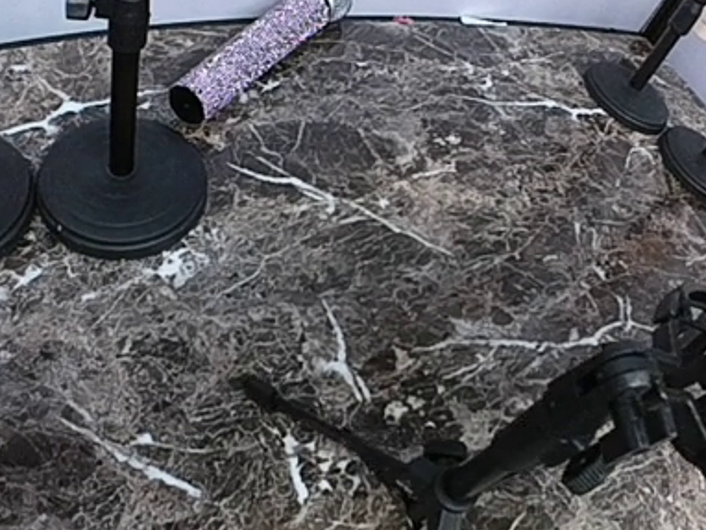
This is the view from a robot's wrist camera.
Point x=10, y=344 has a depth from the camera of 32.1 cm.
Point x=255, y=261 has a depth from the camera of 39.9 cm.
Point x=76, y=468 has a depth from the camera of 29.4 cm.
Point x=616, y=246 has a depth from the camera of 50.6 cm.
